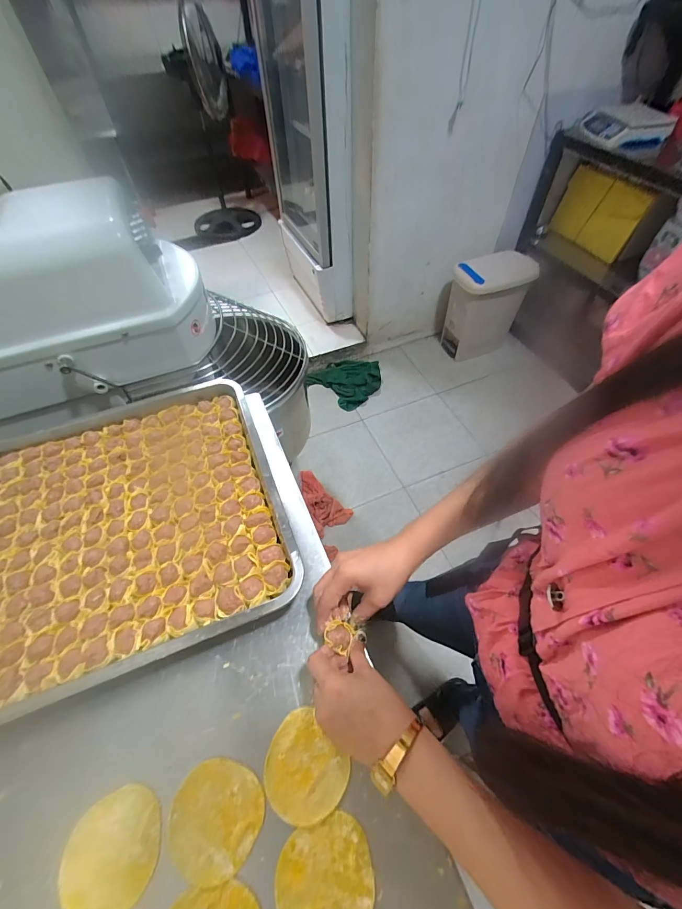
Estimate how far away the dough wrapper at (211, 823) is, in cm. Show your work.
Edge pixels: (216, 757), (216, 885)
Real size ≈ 11.8 cm
Size in pixels = 885 - 757 = 128 px
Focal length ≈ 360 px
Distance from the camera = focal length × real size / size in pixels = 360 × 11.8 / 128 = 33.2 cm
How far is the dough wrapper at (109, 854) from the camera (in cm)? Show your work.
Edge pixels: (128, 784), (127, 908)
Real size ≈ 11.0 cm
Size in pixels = √((128 - 127)² + (908 - 784)²) = 124 px
Distance from the camera = focal length × real size / size in pixels = 360 × 11.0 / 124 = 31.9 cm
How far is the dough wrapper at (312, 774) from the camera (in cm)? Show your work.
Edge pixels: (307, 706), (307, 827)
Real size ≈ 11.8 cm
Size in pixels = 827 - 706 = 121 px
Distance from the camera = focal length × real size / size in pixels = 360 × 11.8 / 121 = 35.1 cm
